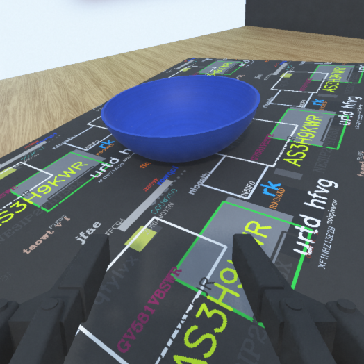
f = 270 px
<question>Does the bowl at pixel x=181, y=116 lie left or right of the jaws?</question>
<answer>right</answer>
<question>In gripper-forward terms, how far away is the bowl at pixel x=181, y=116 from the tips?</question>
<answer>about 26.7 centimetres</answer>
